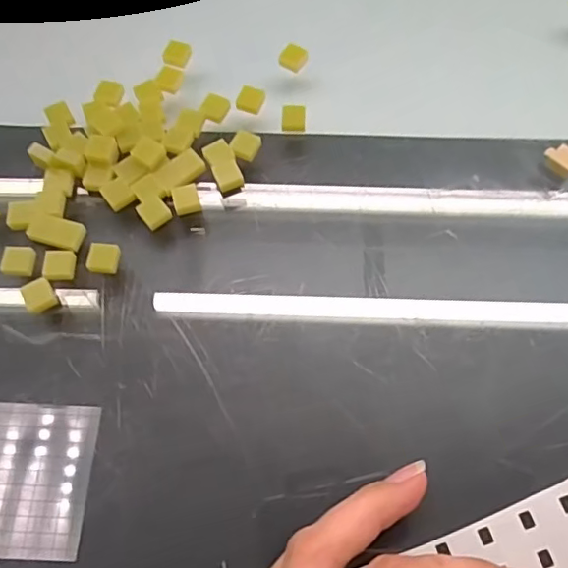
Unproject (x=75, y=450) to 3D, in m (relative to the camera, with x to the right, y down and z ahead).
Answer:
(-0.874, 0.697, 2.382)

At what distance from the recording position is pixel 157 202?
229 millimetres

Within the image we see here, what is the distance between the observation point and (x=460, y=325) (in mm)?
791

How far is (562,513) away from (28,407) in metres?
2.594

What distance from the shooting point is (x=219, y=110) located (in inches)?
9.80

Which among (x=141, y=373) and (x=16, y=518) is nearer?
(x=141, y=373)

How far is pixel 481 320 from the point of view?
2.587 ft

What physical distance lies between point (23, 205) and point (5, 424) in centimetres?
259.7

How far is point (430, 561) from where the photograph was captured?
15.4cm

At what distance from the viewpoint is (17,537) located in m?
2.306

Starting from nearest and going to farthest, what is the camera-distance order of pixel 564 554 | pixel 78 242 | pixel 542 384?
pixel 564 554
pixel 78 242
pixel 542 384

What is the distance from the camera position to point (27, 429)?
2426 millimetres

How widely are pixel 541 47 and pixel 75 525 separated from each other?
8.277ft

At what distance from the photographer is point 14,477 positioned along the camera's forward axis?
2389 mm

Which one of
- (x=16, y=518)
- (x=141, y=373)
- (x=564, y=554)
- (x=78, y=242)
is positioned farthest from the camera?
(x=16, y=518)

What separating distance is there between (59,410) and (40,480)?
289 millimetres

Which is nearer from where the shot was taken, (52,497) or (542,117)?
(542,117)

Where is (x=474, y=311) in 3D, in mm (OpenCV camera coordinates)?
(268, 38, 801)

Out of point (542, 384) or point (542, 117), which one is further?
point (542, 384)

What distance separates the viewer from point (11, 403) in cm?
245.9

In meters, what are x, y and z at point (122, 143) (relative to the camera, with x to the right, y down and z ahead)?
(-0.068, -0.059, 0.240)

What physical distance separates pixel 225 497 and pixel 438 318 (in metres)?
0.396
